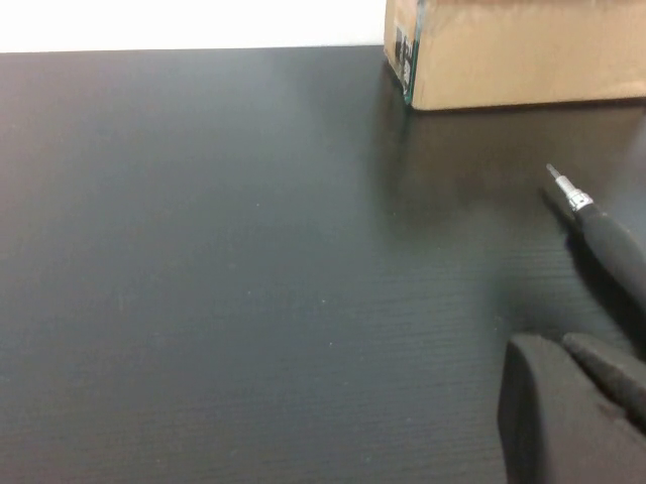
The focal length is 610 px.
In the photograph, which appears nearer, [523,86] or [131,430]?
[131,430]

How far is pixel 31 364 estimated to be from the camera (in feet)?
0.90

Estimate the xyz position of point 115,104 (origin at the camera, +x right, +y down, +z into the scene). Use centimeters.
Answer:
(-15.3, -11.4, 46.4)

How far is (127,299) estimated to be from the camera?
0.31 meters

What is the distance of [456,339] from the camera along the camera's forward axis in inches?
11.57

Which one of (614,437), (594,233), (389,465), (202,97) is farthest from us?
(202,97)

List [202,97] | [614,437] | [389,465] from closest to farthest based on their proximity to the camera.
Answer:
[614,437] → [389,465] → [202,97]

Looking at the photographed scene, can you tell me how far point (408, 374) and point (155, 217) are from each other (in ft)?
0.58

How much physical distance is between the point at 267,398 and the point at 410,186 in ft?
0.61

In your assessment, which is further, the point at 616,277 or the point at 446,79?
the point at 446,79

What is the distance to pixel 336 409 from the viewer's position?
26.2 cm

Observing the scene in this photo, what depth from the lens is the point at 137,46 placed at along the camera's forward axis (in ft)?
1.81

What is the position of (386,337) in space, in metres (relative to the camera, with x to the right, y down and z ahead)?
(0.032, 0.039, 0.293)

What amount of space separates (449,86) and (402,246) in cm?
17.3

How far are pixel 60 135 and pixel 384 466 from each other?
0.32 metres

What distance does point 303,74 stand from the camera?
515mm

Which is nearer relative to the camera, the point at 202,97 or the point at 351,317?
the point at 351,317

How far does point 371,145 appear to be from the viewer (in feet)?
1.41

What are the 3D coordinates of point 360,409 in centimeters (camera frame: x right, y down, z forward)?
(1.8, 6.6, 26.2)

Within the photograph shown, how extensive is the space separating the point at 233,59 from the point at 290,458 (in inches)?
15.24

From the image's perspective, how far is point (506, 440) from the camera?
110 millimetres

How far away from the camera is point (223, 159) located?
40.9 cm

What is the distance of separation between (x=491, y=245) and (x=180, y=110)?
0.25 meters
